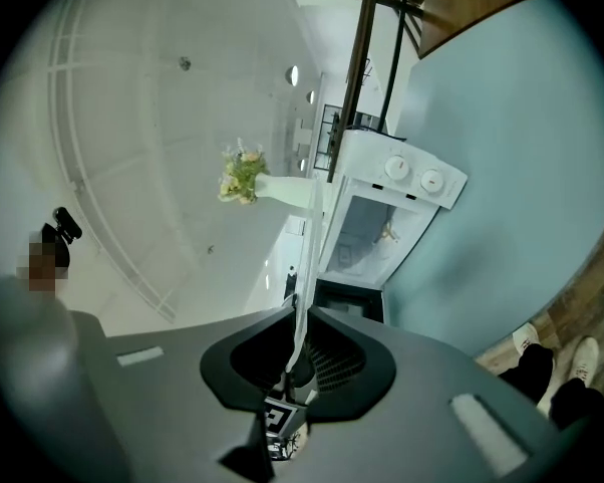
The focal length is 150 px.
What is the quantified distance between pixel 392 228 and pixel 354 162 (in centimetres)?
29.6

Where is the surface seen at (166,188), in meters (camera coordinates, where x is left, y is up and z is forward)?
(2.231, 0.848, 1.921)

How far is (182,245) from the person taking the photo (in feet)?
8.117

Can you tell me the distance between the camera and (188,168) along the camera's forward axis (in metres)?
2.192

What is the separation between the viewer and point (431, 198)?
0.231 metres

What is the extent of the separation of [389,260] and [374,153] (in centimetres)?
31.9

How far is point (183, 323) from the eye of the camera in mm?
2509

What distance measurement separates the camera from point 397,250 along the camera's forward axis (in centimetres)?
38.1

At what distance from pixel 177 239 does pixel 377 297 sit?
3.185 metres

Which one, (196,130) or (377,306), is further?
(196,130)

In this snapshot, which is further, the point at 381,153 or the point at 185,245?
the point at 185,245

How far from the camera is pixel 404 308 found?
1.124 ft

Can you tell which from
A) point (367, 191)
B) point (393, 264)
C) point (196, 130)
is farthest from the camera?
point (196, 130)

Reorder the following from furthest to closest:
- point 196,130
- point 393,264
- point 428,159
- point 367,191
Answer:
point 196,130 → point 393,264 → point 367,191 → point 428,159

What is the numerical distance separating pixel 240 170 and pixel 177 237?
113.20 inches

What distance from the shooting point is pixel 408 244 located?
35.2 cm

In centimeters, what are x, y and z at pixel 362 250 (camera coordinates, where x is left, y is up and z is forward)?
(-25.4, -3.9, 61.0)

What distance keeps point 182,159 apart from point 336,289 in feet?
10.144

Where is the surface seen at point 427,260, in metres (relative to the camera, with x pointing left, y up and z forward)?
(-0.301, -0.048, 0.300)

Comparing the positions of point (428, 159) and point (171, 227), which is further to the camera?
point (171, 227)

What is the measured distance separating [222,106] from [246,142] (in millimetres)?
1073

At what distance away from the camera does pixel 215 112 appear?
7.155 ft

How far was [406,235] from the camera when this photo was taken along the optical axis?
34.6cm
